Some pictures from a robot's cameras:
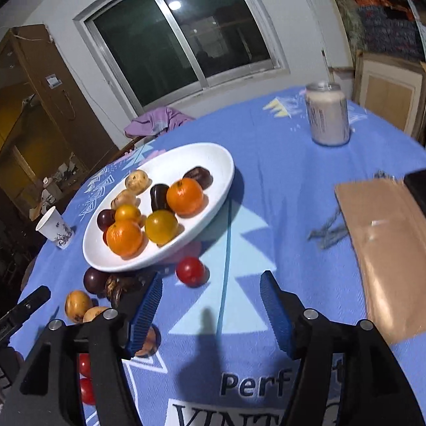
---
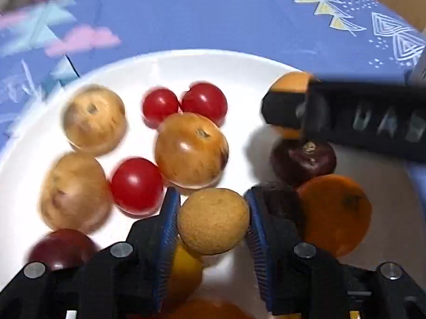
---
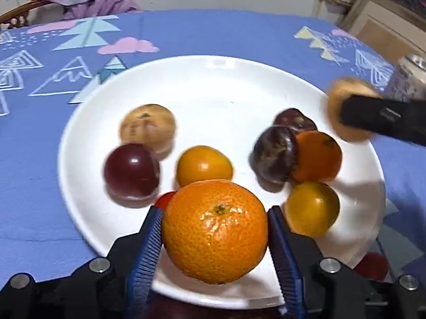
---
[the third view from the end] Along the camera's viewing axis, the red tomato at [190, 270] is 18 cm out.
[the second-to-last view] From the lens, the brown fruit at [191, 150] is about 15 cm away.
